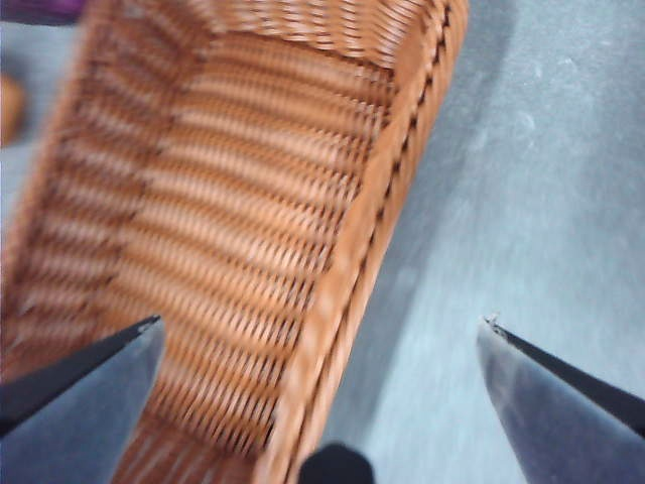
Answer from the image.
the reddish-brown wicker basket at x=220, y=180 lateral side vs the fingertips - Left
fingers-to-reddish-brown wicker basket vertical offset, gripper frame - Up by 0.007 metres
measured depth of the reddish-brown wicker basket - 0.272 metres
